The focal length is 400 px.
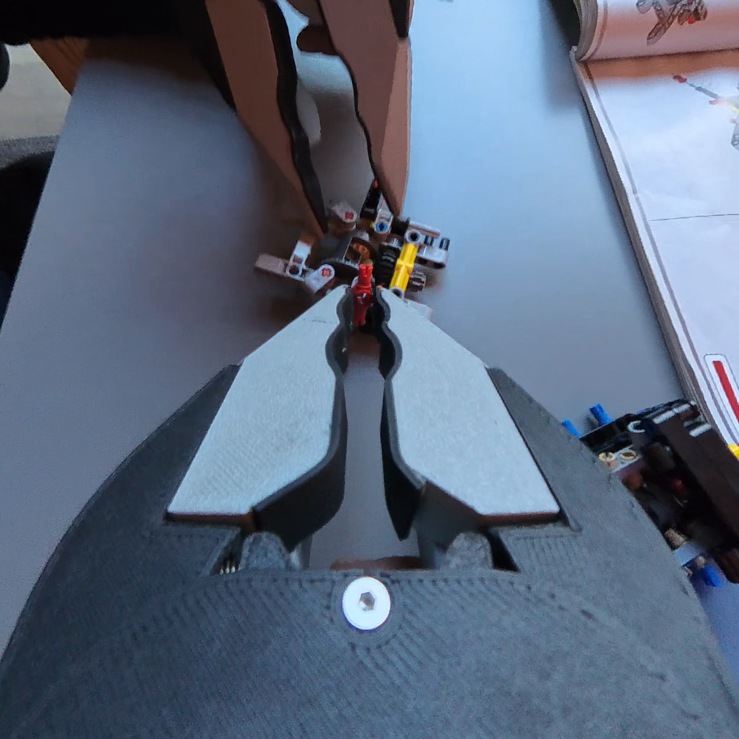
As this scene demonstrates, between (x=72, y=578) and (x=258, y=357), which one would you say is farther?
(x=258, y=357)

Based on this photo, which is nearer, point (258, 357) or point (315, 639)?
point (315, 639)

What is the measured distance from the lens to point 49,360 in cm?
19.5

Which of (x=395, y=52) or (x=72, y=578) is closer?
(x=72, y=578)

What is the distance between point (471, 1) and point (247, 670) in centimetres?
37.8

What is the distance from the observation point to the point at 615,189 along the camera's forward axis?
8.43 inches

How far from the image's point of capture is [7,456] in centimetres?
18.3

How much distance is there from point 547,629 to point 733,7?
339 millimetres

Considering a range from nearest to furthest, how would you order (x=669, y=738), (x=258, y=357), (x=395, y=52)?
(x=669, y=738)
(x=258, y=357)
(x=395, y=52)

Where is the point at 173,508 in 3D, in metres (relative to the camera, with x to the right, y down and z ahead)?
(-0.032, 0.022, 0.067)

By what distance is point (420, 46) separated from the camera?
0.250 metres

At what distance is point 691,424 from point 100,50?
1.324 ft

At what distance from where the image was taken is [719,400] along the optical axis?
174mm

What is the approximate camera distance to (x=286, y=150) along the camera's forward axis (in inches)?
6.34

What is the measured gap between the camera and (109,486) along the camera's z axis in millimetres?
70

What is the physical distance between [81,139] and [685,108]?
0.368m

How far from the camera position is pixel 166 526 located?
6.5 cm

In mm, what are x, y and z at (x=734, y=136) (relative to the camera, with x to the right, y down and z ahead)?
(205, -133, 214)

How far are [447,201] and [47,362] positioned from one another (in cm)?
22.3

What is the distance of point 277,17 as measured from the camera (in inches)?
5.73

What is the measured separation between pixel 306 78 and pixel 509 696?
30.7 cm

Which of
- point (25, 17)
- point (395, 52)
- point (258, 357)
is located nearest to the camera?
point (258, 357)

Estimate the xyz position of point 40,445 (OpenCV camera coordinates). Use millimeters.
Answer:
(-150, 33, 184)
